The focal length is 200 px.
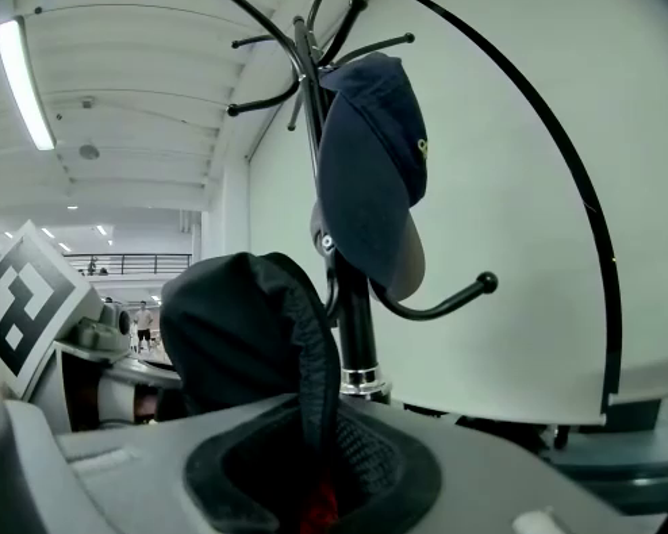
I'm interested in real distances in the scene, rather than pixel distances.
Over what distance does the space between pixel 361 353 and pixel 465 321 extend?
381 millimetres

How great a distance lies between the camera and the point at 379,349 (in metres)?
0.59

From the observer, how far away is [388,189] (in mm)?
136

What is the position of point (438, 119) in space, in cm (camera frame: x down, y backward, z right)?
(-40.7, -47.8, 28.8)

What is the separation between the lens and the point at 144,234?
4.43 meters

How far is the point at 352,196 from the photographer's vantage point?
0.12m

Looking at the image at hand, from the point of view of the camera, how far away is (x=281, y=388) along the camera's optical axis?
0.320 ft

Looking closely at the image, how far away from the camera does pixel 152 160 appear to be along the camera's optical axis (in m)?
1.75

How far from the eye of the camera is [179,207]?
2355 mm

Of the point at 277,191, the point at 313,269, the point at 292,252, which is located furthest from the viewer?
the point at 277,191

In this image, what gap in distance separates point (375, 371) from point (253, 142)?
82.31 inches

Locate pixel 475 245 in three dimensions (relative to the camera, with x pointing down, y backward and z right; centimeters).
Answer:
(-5.5, -41.6, 31.6)

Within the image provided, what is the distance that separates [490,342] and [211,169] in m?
2.81

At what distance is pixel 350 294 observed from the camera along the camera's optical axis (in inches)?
6.34

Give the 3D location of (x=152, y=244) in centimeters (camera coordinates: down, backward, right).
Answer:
(-80.8, -459.4, -513.5)

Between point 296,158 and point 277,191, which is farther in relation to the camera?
point 277,191

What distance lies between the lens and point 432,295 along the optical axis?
48.6 centimetres

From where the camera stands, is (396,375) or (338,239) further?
(396,375)

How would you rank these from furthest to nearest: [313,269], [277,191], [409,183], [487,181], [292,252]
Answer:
[277,191], [292,252], [313,269], [487,181], [409,183]

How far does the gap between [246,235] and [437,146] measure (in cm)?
154.2

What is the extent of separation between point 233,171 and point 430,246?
6.278 ft

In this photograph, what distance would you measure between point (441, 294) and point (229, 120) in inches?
82.00

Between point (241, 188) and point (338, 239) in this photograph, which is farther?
point (241, 188)
